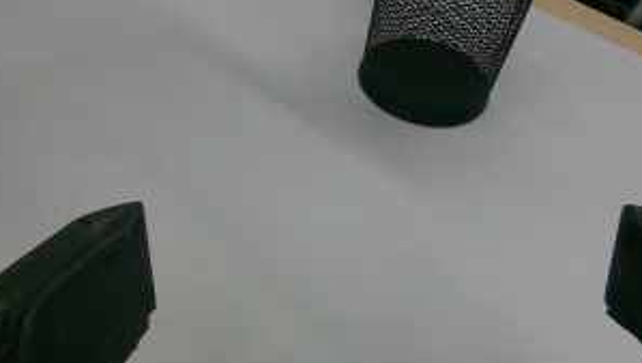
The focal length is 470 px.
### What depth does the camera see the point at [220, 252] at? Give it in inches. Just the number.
7.9

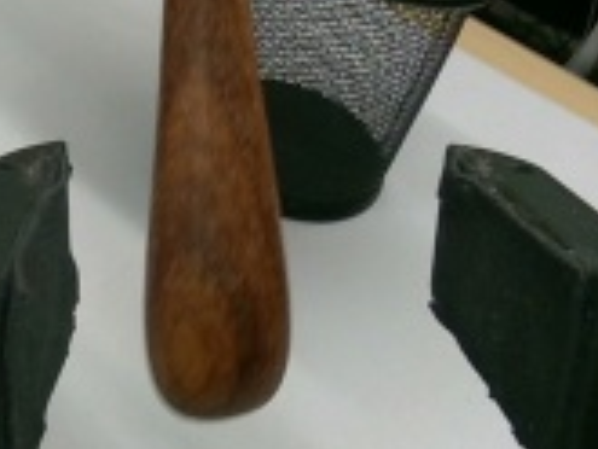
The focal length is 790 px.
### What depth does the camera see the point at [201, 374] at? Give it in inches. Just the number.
5.9

